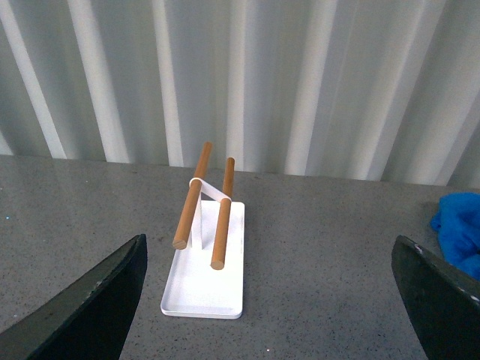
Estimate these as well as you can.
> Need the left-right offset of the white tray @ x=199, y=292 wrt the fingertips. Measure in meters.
left: 0.065
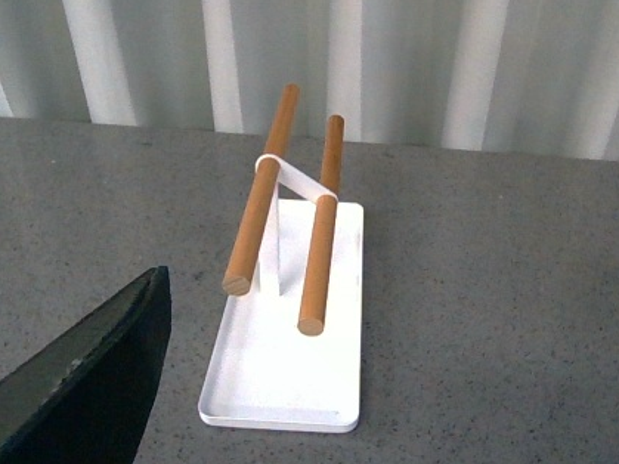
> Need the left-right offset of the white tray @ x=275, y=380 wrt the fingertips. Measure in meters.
left: 0.063
